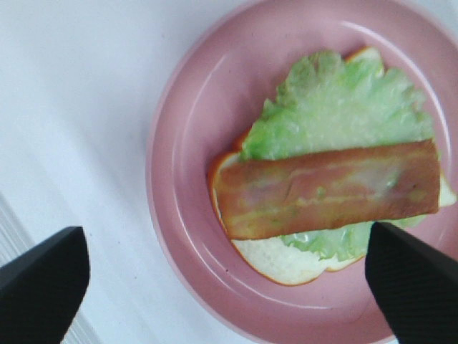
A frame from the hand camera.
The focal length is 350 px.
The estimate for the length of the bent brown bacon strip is 5.0 inches.
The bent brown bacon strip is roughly 1.7 inches across.
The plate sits 8.6 inches from the camera.
